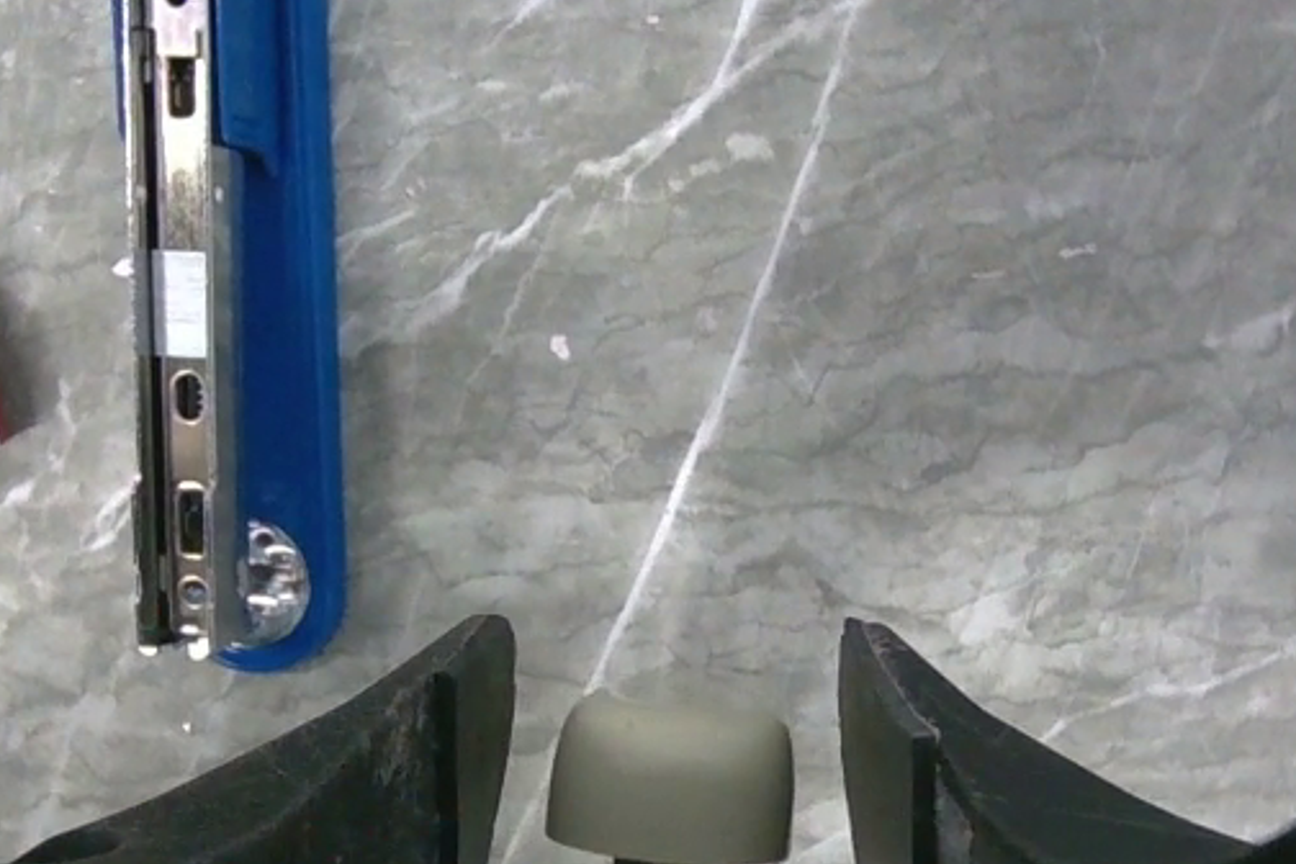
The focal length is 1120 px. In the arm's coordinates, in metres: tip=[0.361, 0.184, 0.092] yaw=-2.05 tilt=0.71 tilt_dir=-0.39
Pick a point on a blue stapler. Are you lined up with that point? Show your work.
Blue stapler: at (222, 60)
Going straight down, the gripper lands at: (725, 528)
Gap right in the image ~ -0.088 m
Gap up in the image ~ 0.089 m
Image right, in the arm's axes = (cos(yaw), sin(yaw)) = (cos(-2.05), sin(-2.05)) = (-0.461, -0.887)
Image up, in the arm's axes = (-sin(yaw), cos(yaw)) = (0.887, -0.461)
Move = gap right * image right + gap up * image up = -0.088 * (-0.461, -0.887) + 0.089 * (0.887, -0.461) = (0.120, 0.037) m
New position = tip + move = (0.361, 0.184) + (0.120, 0.037) = (0.481, 0.221) m
Distance to move = sqrt(0.120**2 + 0.037**2) = 0.126 m
Lined up (within 0.02 m)? 0.126 >= 0.02, so no
